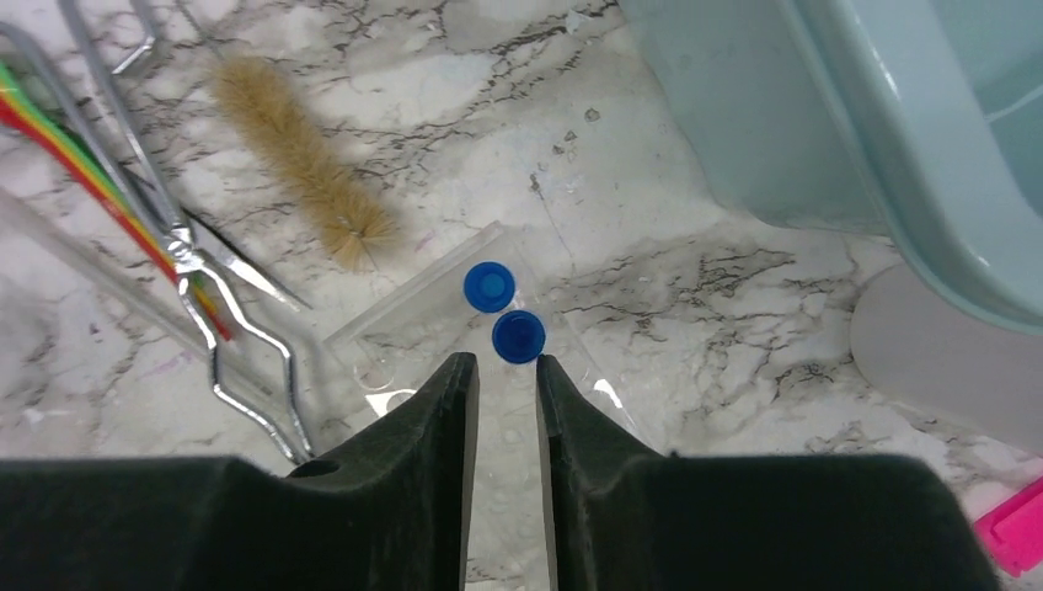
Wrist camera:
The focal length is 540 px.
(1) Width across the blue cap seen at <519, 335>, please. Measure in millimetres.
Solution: 13 millimetres
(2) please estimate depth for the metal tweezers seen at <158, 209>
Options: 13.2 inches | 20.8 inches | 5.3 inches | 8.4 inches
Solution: 8.4 inches
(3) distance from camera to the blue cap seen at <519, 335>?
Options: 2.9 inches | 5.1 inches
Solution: 5.1 inches
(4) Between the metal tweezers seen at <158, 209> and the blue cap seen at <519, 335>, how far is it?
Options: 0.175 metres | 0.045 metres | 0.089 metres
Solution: 0.175 metres
